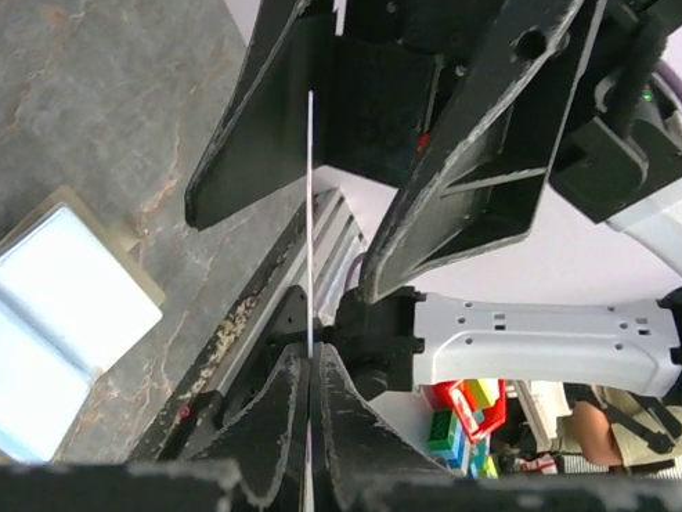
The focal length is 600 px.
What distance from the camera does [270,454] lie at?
0.260 ft

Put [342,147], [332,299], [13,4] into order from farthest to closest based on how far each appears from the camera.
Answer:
1. [332,299]
2. [13,4]
3. [342,147]

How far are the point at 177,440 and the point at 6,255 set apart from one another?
187 millimetres

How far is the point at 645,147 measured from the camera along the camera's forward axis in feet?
0.960

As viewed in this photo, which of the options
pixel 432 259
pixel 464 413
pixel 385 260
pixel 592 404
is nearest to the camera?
pixel 385 260

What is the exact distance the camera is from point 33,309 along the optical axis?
0.339 m

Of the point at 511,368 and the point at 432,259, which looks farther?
the point at 511,368

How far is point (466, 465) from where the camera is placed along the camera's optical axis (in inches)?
34.05

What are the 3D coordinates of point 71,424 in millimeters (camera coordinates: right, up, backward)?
(-166, -103, -357)

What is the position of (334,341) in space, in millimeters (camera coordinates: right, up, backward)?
(-6, -70, -489)

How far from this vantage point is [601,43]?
27.5 centimetres

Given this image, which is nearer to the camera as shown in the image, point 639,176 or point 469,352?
point 639,176

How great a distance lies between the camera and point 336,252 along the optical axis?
0.729 metres

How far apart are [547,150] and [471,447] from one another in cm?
78.4

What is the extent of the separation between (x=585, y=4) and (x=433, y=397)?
2.540 feet

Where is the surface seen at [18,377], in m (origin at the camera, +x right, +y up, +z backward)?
(-0.179, -0.067, -0.322)

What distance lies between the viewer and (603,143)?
27.7cm

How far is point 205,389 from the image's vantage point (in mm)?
479

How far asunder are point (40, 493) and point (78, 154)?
430 mm

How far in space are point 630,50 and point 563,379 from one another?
0.275m

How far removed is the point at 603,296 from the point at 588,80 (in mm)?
581

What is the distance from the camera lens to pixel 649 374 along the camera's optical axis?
437mm

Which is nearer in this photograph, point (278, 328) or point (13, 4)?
point (13, 4)
